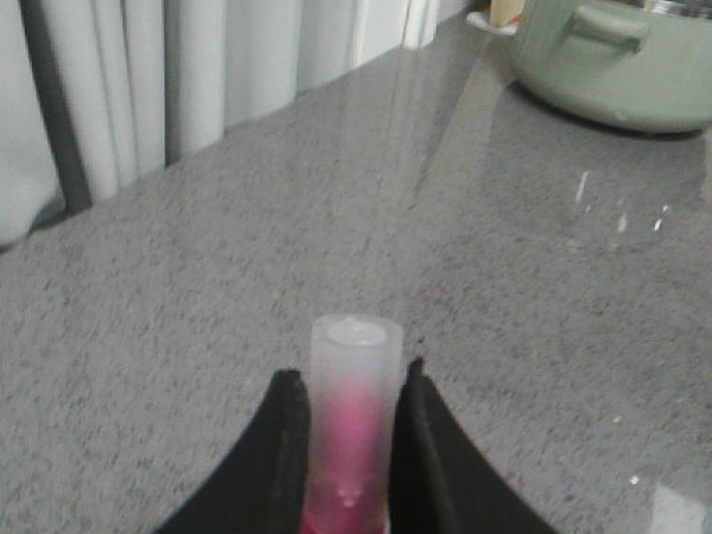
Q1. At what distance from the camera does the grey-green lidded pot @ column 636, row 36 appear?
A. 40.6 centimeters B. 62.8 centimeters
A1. B. 62.8 centimeters

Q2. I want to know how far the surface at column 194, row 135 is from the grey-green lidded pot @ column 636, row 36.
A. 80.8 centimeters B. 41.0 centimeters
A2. B. 41.0 centimeters

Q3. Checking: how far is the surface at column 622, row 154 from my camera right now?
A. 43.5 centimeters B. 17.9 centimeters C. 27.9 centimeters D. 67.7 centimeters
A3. D. 67.7 centimeters

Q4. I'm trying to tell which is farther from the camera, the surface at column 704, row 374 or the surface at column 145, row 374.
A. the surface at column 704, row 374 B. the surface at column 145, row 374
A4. A. the surface at column 704, row 374

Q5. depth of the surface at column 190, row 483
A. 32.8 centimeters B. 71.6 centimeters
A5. A. 32.8 centimeters

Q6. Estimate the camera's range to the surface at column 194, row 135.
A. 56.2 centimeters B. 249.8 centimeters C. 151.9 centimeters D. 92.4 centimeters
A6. A. 56.2 centimeters

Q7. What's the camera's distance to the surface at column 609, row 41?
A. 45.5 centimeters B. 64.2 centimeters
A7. B. 64.2 centimeters

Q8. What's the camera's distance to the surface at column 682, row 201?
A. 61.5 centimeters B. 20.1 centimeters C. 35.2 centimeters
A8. A. 61.5 centimeters

